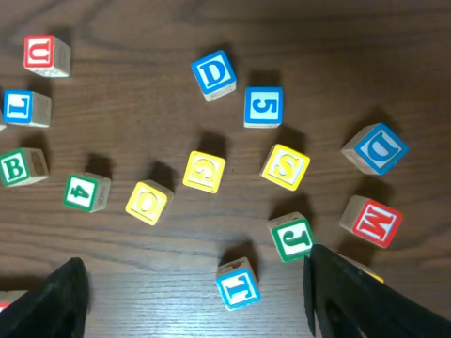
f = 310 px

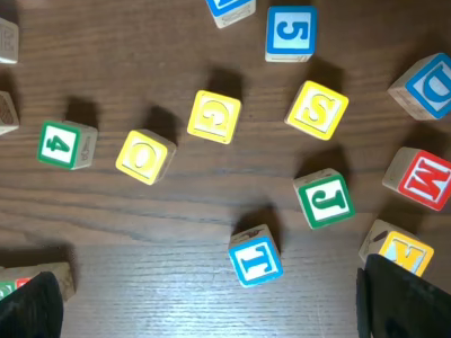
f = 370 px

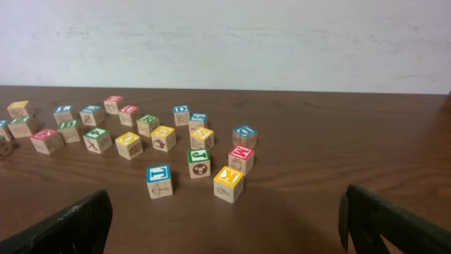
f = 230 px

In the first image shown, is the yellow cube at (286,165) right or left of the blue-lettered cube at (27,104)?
Right.

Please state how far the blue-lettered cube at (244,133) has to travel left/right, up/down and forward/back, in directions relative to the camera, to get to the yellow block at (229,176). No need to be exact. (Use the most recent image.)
3cm to the left, 5cm down, 8cm back.

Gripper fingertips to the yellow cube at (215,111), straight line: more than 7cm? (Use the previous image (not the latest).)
Yep.

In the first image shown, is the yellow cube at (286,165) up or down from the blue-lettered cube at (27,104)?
Down.

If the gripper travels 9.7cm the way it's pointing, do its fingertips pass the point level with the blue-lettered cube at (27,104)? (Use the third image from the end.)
Nope.

